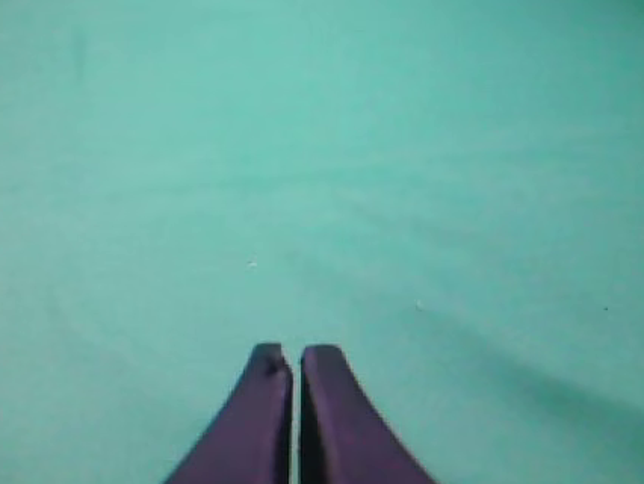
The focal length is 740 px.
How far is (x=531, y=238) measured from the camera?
0.333 m

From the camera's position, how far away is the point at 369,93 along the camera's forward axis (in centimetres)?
43.2

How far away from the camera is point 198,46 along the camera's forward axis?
1.640 feet

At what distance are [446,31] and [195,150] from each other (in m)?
0.187

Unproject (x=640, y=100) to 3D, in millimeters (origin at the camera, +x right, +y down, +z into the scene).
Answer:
(169, -76, 398)

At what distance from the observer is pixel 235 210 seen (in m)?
0.368

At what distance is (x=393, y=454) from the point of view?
0.280 ft

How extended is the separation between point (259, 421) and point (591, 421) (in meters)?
0.205

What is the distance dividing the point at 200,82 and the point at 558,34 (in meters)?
0.226

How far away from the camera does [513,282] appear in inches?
12.42

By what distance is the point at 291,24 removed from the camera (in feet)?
1.666

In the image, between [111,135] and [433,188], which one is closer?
[433,188]

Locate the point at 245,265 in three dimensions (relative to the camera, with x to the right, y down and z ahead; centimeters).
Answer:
(-3.5, 1.1, 33.9)

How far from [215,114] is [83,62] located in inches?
5.09

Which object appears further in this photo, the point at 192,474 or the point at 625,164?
the point at 625,164

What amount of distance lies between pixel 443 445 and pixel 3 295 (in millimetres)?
207

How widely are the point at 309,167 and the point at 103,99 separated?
0.160m

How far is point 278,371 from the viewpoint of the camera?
105mm

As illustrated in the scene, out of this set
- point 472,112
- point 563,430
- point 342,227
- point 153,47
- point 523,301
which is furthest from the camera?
point 153,47

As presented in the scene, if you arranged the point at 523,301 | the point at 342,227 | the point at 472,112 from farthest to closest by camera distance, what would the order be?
the point at 472,112
the point at 342,227
the point at 523,301

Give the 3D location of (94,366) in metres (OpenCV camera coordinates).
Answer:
(-0.092, 0.050, 0.305)

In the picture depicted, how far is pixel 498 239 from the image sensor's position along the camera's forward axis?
33.4cm

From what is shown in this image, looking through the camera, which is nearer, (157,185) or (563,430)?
(563,430)
